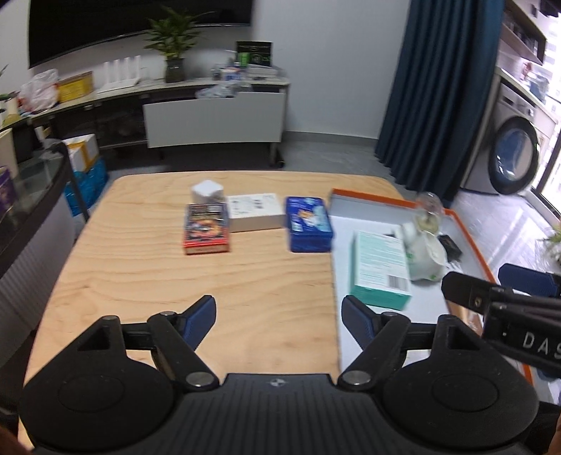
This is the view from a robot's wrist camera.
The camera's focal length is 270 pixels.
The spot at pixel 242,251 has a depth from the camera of 345 millimeters.
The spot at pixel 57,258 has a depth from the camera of 409 millimeters.
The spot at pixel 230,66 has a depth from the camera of 1211 millimeters.
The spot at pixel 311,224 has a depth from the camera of 350 millimeters.
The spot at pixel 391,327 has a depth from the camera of 87 millimeters.
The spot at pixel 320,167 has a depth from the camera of 1440 millimeters.
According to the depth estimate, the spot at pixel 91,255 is 305 millimeters from the camera.
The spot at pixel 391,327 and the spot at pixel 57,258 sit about 604 millimeters from each other.
